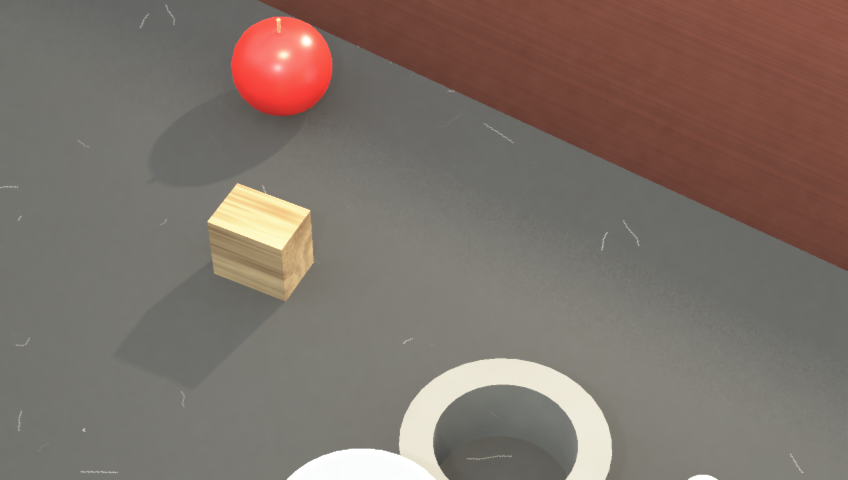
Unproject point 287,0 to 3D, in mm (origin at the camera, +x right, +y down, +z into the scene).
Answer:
(-142, -249, 1771)

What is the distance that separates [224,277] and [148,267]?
47 mm

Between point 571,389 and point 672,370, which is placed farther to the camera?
point 672,370

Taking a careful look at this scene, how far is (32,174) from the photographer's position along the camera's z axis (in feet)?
3.555

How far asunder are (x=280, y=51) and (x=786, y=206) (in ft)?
2.081

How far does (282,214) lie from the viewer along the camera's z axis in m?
0.999

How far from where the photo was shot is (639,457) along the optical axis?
3.089ft

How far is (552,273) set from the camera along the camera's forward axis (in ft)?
3.382

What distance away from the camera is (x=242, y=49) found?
108.8 cm

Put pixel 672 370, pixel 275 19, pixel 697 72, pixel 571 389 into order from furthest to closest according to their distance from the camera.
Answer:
pixel 697 72, pixel 275 19, pixel 672 370, pixel 571 389

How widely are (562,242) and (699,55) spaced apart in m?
0.494

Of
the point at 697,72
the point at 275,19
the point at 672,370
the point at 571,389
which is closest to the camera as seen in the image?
the point at 571,389

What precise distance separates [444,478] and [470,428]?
2.69 inches

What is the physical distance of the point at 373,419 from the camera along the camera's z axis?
958 mm

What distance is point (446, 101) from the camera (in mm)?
1131

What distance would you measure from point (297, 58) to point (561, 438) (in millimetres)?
313

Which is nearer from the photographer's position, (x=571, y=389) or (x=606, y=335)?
(x=571, y=389)

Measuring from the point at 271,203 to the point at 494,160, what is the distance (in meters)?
0.165

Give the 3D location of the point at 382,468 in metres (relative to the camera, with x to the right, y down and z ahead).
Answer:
(-0.020, 0.112, 0.832)

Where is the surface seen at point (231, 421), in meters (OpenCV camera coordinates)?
(-0.108, 0.102, 0.956)

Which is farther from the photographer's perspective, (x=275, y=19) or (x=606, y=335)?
(x=275, y=19)

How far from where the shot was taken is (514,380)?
3.006 feet

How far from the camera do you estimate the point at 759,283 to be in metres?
1.026
